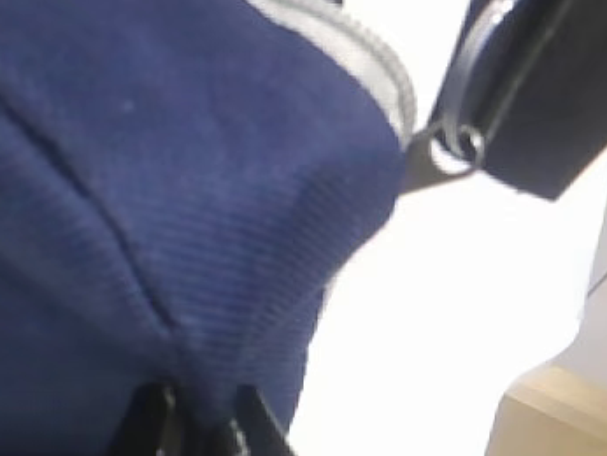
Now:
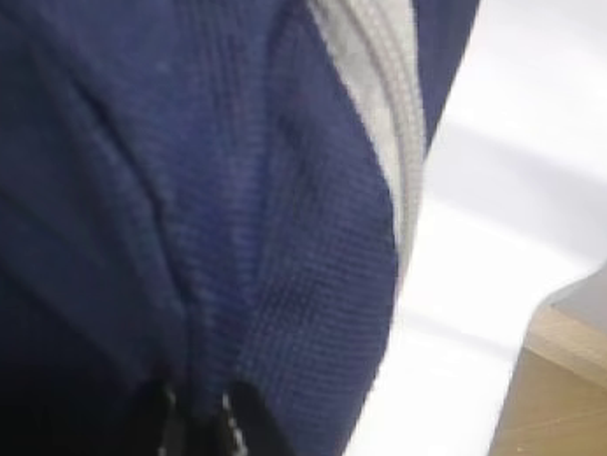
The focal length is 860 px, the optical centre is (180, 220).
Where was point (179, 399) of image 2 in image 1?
on the gripper
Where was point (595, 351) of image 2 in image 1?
[578, 397]
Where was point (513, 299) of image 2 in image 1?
[474, 384]
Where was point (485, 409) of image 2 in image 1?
out of view
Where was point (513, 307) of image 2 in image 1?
[475, 393]
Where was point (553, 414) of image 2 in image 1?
out of view
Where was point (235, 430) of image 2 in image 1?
on the gripper
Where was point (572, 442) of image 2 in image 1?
out of view
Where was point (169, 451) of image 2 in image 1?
on the gripper
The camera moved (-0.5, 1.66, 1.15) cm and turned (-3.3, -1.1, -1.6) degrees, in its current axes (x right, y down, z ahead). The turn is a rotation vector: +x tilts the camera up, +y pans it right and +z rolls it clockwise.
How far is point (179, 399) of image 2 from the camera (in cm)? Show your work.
Same point in image 1: it moves with the camera, so can't triangulate
Estimated depth ≈ 10.7 cm
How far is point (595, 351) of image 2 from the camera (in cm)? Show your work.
Same point in image 1: (578, 397)
Lens distortion: small
With the camera's turn undone = (578, 397) rotated by (3.3, 1.1, 1.6) degrees = (589, 358)
Disparity in y = 358 - 351 = 7 px, too small to triangulate
Estimated depth ≈ 161.4 cm
